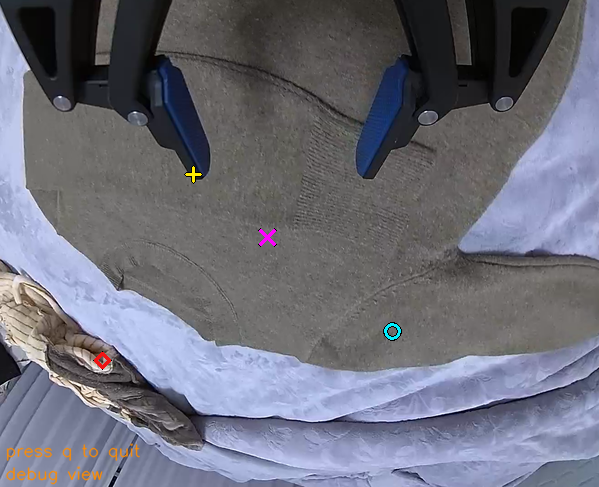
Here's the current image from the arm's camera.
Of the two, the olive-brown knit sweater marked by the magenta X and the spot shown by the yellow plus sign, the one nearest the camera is the spot shown by the yellow plus sign.
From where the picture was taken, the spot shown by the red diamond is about 14.9 in away.
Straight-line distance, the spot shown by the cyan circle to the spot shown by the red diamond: 18.6 in.
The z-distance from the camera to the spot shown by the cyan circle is 9.4 in.
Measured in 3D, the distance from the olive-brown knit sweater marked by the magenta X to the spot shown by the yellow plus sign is 4.5 in.
